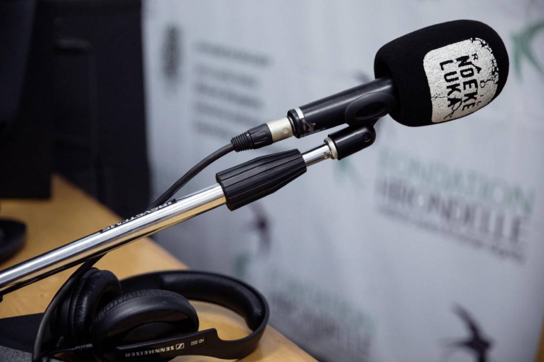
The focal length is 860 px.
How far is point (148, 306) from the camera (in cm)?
77.0
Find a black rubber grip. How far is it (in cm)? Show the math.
Pixel: (260, 176)
Opposite edges: (224, 191), (303, 159)
Apparent span = √((303 - 224)² + (191 - 159)²) = 85 px
True span ≈ 7.4 cm
Distance from the camera = focal length · true span / apparent span = 860 · 7.4 / 85 = 74.9 cm
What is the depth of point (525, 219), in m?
1.14
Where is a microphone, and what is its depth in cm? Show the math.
Pixel: (407, 85)
Opposite edges: (233, 144), (505, 48)
Apparent span = √((505 - 233)² + (144 - 48)²) = 288 px
True span ≈ 24.7 cm
Distance from the camera = focal length · true span / apparent span = 860 · 24.7 / 288 = 73.8 cm
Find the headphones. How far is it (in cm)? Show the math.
Pixel: (156, 315)
Opposite edges: (51, 318), (268, 314)
Apparent span = √((268 - 51)² + (318 - 314)²) = 217 px
True span ≈ 19.9 cm
Distance from the camera = focal length · true span / apparent span = 860 · 19.9 / 217 = 78.9 cm
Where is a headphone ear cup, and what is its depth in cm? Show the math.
Pixel: (141, 319)
Opposite edges: (90, 333), (193, 306)
Apparent span = √((193 - 90)² + (333 - 306)²) = 106 px
True span ≈ 9.5 cm
Distance from the camera = focal length · true span / apparent span = 860 · 9.5 / 106 = 77.1 cm
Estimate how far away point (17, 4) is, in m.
1.14
